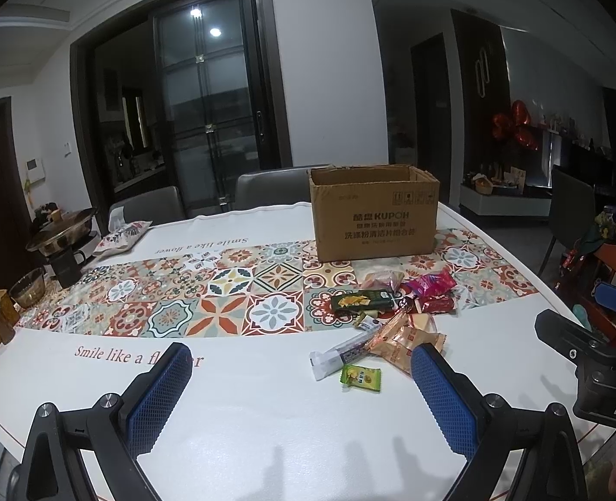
Query: Which is closer to where the photo was taken from, point (227, 138) or point (297, 320)?
Result: Point (297, 320).
Query: How much extra distance from the camera does point (243, 71) have compared with point (383, 321)?
Result: 100.2 cm.
Query: Tell me which of point (447, 376) and point (260, 490) is more distant from the lens.
Result: Point (260, 490).
